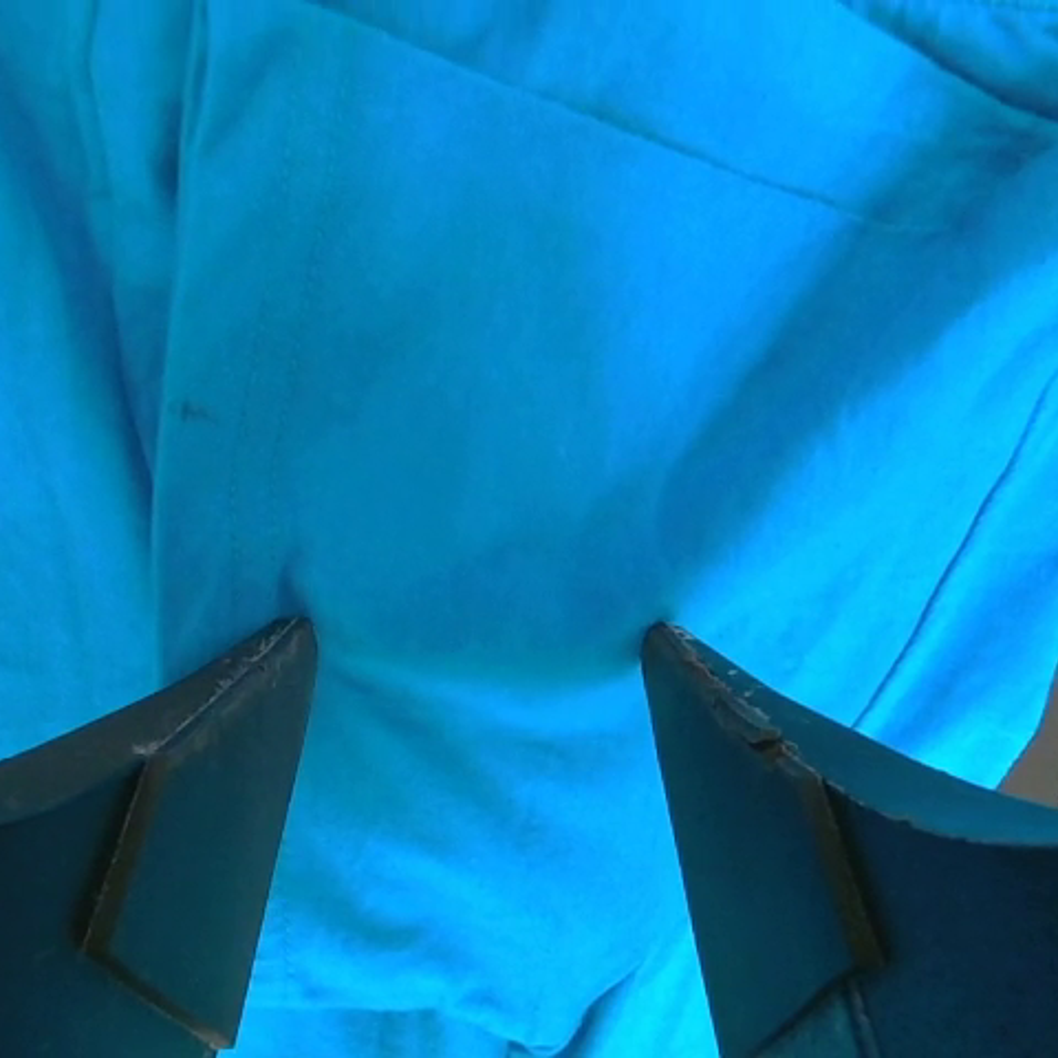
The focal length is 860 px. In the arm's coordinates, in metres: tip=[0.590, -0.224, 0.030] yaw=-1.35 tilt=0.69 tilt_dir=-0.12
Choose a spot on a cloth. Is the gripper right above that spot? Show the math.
Cloth: at (492, 340)
Spot straight below the gripper: (472, 648)
Error right in the image ~ 0.001 m
Error up in the image ~ 0.052 m
Image right, in the arm's axes = (cos(yaw), sin(yaw)) = (cos(-1.35), sin(-1.35)) = (0.219, -0.976)
Image up, in the arm's axes = (-sin(yaw), cos(yaw)) = (0.976, 0.219)
Move = error right * image right + error up * image up = 0.001 * (0.219, -0.976) + 0.052 * (0.976, 0.219) = (0.051, 0.010) m
New position = tip + move = (0.590, -0.224) + (0.051, 0.010) = (0.641, -0.214) m
Distance to move = sqrt(0.051**2 + 0.010**2) = 0.052 m
Lined up (within 0.02 m)? 0.052 >= 0.02, so no
